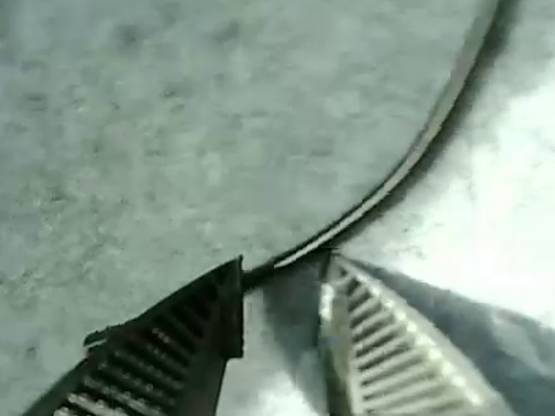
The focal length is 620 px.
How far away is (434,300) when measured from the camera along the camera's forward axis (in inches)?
4.00

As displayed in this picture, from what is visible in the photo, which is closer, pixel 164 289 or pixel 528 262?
pixel 528 262

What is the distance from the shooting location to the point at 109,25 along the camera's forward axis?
11.4 centimetres

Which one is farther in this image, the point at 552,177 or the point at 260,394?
the point at 260,394

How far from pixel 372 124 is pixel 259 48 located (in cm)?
2.3

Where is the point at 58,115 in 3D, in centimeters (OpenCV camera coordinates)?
(-4.2, -1.8, 11.9)

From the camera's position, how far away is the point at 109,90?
0.378ft

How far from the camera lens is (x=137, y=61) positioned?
0.113 metres

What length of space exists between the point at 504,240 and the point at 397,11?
0.039 meters

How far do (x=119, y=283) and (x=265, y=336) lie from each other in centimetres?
3.1

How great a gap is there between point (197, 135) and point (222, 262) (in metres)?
0.023

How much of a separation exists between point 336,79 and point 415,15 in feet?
0.051

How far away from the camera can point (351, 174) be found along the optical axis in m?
0.103

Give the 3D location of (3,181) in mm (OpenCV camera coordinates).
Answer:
(-55, -5, 125)

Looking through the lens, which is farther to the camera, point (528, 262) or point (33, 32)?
point (33, 32)

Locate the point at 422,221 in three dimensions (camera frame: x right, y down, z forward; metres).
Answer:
(0.023, 0.002, 0.100)

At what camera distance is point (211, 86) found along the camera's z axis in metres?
0.109

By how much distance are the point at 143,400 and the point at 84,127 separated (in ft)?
0.176

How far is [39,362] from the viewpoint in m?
0.129

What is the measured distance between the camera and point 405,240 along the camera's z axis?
10.2 cm

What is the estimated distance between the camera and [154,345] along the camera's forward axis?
3.91 inches
